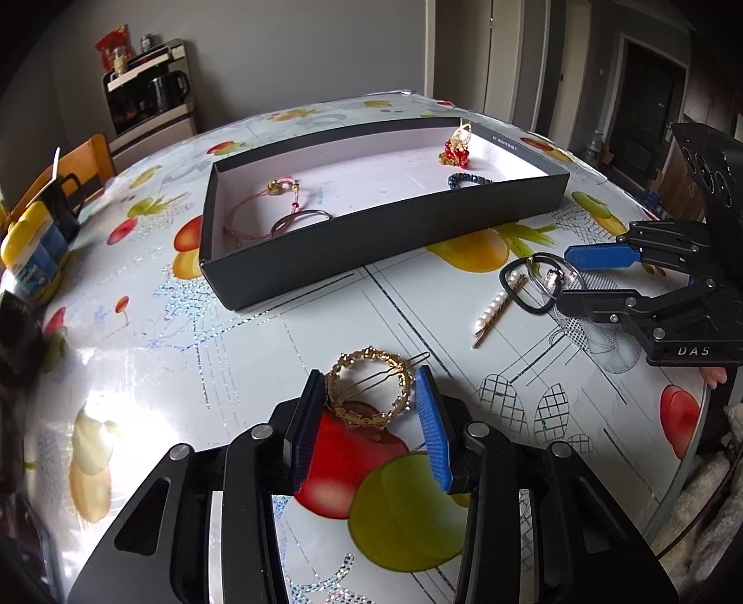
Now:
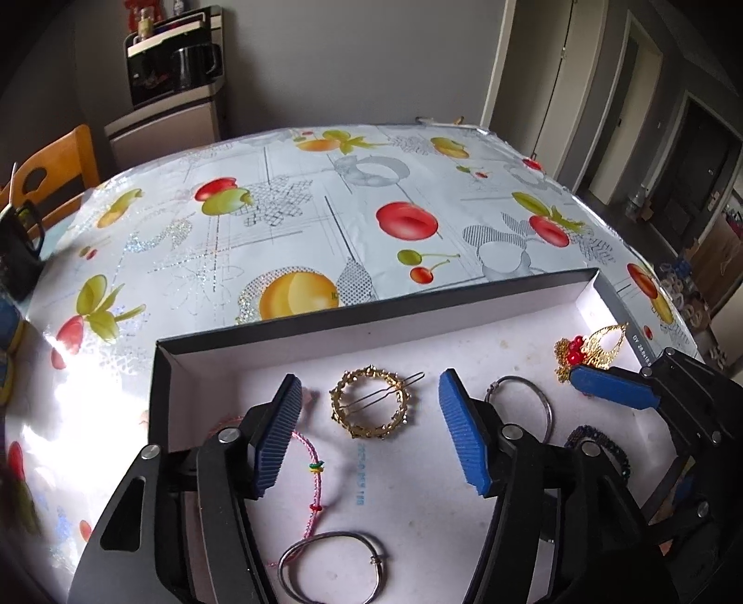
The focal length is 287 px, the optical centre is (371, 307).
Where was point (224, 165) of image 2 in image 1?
[220, 139]
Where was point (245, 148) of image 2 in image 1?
[233, 129]
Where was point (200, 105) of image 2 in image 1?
[180, 122]
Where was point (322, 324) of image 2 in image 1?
[296, 145]
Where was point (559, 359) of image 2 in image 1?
[442, 159]
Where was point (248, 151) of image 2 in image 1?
[235, 130]
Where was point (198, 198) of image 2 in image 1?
[209, 153]
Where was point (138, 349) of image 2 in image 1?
[186, 204]
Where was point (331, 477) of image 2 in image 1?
[304, 200]
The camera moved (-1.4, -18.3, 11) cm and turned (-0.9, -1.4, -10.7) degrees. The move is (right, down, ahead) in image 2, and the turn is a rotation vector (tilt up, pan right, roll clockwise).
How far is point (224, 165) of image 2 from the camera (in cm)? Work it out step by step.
Same point in image 1: (220, 139)
Lens distortion: too large to triangulate
Depth ≈ 30.4 cm
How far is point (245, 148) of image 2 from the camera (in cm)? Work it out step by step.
Same point in image 1: (233, 129)
Lens distortion: too large to triangulate
Depth ≈ 33.7 cm
